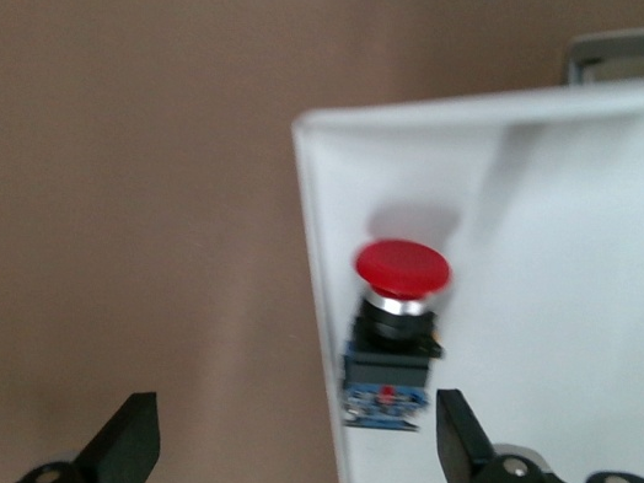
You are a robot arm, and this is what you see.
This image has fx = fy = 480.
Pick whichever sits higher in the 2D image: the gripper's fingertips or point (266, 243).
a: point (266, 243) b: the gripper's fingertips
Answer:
a
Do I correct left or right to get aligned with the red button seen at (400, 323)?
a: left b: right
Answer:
b
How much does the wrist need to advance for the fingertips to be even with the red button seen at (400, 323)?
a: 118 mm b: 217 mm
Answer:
a
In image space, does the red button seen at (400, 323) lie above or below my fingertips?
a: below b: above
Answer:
b
